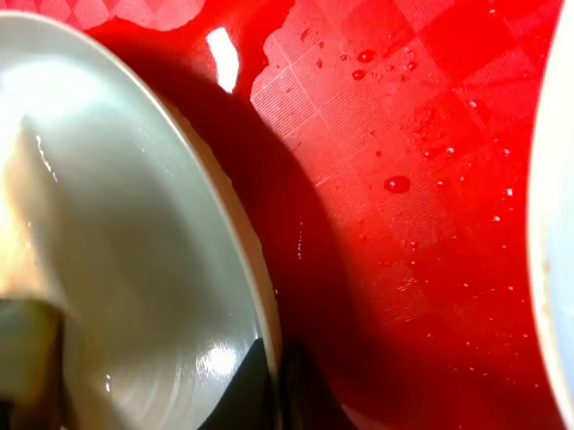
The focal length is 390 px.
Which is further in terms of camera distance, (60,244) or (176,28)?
(60,244)

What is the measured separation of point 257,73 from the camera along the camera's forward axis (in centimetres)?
9.3

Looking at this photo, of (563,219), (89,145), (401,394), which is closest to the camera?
(563,219)

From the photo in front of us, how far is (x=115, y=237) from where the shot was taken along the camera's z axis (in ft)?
0.370

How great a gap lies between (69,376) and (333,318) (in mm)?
96

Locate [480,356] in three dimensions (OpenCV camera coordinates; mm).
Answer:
(39, 29, 79)

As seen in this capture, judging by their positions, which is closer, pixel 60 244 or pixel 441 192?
pixel 441 192

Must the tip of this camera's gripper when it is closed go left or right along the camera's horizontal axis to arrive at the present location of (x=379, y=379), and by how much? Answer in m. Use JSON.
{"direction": "right", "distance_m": 0.023}

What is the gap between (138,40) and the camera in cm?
10.8

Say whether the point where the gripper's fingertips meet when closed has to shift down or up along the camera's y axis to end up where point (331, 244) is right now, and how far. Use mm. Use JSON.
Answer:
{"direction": "up", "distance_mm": 28}

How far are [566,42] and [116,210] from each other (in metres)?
0.109

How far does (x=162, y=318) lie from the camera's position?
0.109 metres

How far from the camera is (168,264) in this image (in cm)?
10.6

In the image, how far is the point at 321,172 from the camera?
89 mm

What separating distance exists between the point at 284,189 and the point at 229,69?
33mm

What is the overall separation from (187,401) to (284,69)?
92 mm

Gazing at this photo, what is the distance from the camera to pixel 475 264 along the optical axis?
0.078 meters

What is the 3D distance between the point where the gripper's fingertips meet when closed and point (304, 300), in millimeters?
15

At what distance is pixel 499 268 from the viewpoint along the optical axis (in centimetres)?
7.6

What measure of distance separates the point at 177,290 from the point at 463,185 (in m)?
0.076

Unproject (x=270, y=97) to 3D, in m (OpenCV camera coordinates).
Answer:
(-0.004, -0.028, 0.093)

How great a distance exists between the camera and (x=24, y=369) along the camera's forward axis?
11.6 cm

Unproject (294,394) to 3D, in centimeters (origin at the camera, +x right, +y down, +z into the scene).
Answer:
(0.1, 3.1, 6.6)

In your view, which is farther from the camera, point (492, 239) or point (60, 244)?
point (60, 244)

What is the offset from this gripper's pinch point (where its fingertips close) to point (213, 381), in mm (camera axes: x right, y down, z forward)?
(-17, 10, 8)

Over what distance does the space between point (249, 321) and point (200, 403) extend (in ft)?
0.102

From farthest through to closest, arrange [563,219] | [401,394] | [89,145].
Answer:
[89,145], [401,394], [563,219]
